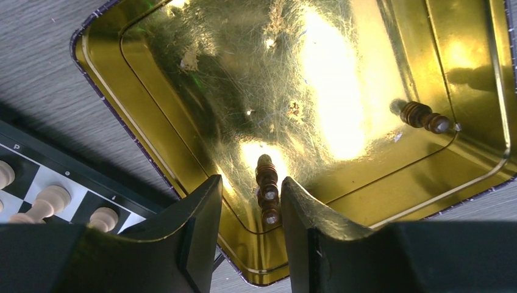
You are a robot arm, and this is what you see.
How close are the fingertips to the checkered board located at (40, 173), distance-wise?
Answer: 5.3 inches
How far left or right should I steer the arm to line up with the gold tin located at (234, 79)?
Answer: 0.4 inches to the left
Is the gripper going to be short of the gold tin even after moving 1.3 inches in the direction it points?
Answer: Yes
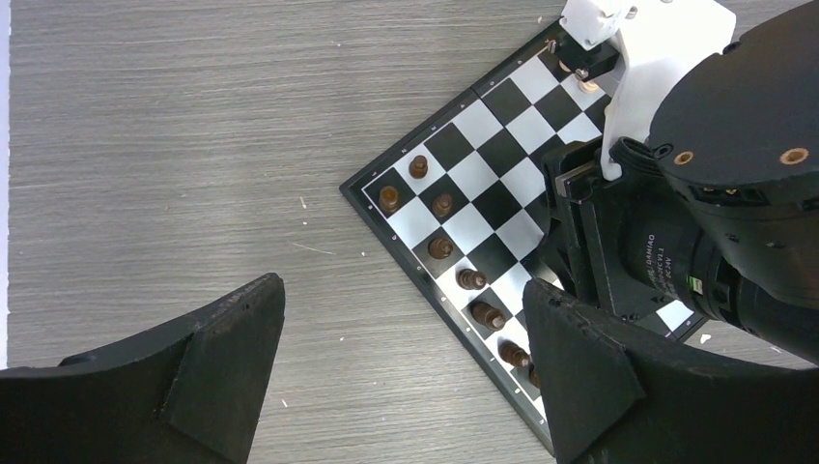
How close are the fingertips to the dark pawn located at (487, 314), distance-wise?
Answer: 7.2 inches
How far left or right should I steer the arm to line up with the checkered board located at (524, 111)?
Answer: 4.0 inches to the right
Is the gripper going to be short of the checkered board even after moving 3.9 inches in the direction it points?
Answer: Yes
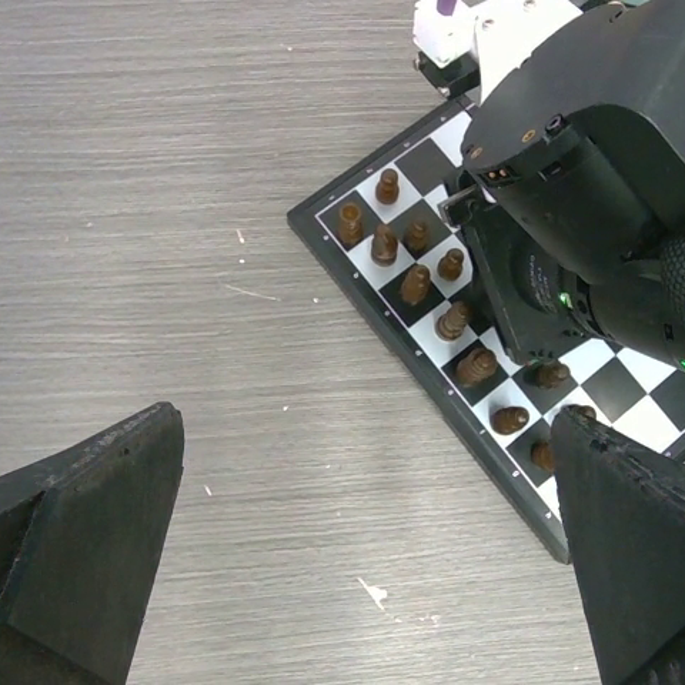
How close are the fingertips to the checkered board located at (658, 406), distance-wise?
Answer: 11.9 inches
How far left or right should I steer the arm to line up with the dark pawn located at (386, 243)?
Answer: 0.4 inches to the right
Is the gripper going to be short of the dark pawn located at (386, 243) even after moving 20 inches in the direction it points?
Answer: No
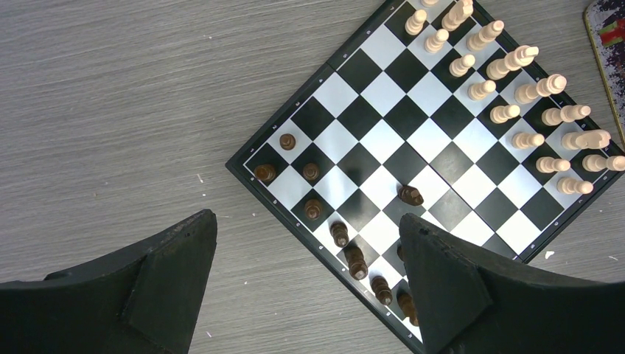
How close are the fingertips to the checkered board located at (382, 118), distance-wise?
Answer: 7.4 inches
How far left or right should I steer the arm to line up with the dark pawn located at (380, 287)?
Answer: 2.6 inches to the right
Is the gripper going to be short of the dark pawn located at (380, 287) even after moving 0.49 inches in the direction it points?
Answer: Yes
